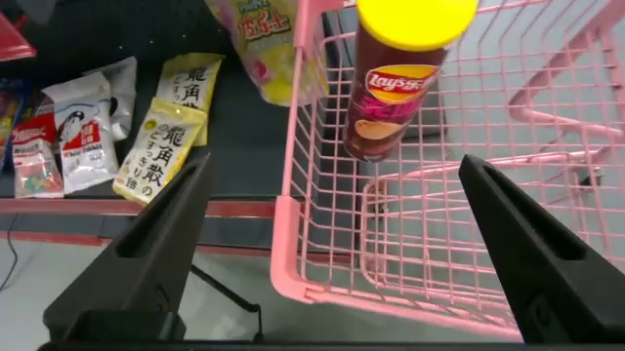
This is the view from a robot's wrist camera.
Q: Measure the straight-line distance from the can at [396, 88] to the spot at [216, 280]. Tell me briefly.
A: roughly 0.963 m
Q: Range to the spot at [157, 253]? Tell me briefly.
A: Roughly 0.078 m.
Q: For the spot at [129, 187] and the can at [396, 88], whose distance to the camera is larger? Tell me briefly.
A: Farther: the spot at [129, 187]
Q: Estimate how far the spot at [157, 253] lies from the spot at [162, 112] in the physical scene. Tell me briefly.
A: Straight line: 0.587 m.
Q: Which is at less depth: the spot at [162, 112] or the spot at [216, 280]? Answer in a sentence.
A: The spot at [162, 112] is the nearer one.
